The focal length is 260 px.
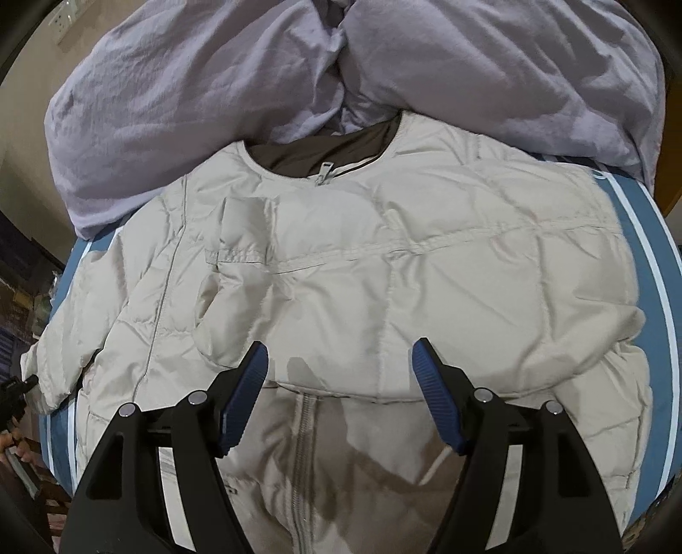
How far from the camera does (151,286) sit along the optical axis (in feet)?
0.702

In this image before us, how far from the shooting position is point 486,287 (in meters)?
0.125

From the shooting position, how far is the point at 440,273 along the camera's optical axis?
0.455 ft

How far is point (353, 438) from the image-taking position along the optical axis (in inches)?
4.61

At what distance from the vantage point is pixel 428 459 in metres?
0.102

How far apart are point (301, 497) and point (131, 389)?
0.176 m

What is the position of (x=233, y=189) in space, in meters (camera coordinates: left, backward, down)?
(0.111, -0.248, -0.091)

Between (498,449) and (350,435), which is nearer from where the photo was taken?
(498,449)

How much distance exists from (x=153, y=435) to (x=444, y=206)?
0.638 ft

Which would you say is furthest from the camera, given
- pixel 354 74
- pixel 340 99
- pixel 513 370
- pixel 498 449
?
pixel 340 99

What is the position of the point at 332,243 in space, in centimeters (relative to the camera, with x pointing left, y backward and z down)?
(0.5, -17.4, -2.2)

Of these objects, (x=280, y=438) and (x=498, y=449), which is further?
(x=280, y=438)

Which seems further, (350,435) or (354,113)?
(354,113)

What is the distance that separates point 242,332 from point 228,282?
0.111 feet

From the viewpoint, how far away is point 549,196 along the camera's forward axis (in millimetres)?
141

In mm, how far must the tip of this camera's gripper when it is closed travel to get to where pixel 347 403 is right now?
32

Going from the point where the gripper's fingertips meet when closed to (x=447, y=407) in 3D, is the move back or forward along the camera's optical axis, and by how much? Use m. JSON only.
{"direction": "back", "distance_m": 0.056}

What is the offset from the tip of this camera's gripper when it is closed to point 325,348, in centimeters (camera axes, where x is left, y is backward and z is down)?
(0.9, -1.3, 0.3)

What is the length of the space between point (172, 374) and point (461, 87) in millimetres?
367

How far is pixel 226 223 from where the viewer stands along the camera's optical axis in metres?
0.175

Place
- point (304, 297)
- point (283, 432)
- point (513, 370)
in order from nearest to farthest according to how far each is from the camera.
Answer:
1. point (513, 370)
2. point (283, 432)
3. point (304, 297)

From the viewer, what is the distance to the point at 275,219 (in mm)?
202

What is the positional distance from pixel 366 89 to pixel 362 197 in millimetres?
170

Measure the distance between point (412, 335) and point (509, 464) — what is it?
0.304 feet

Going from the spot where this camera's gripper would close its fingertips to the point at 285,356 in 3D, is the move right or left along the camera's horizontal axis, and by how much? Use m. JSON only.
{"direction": "left", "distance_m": 0.033}

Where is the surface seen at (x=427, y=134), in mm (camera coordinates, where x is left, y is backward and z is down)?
(-92, -237, -150)

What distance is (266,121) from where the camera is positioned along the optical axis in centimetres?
27.0
